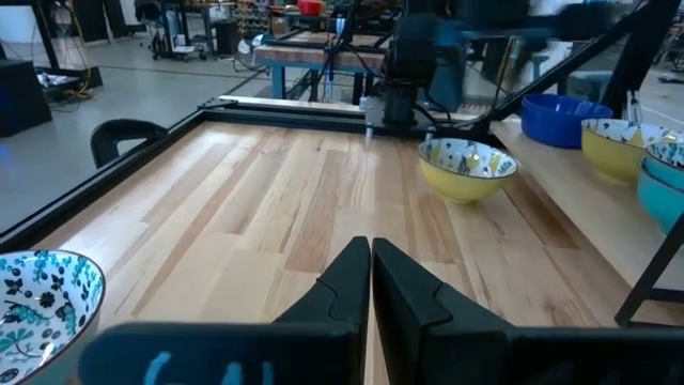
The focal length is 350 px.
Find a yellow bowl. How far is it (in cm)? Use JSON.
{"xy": [478, 162], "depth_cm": 45.5}
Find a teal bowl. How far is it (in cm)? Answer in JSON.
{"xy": [661, 197], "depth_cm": 28.2}
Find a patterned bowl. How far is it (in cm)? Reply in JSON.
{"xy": [53, 279], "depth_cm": 23.3}
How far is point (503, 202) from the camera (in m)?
0.441
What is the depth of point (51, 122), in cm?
293.8
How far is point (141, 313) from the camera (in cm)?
25.9
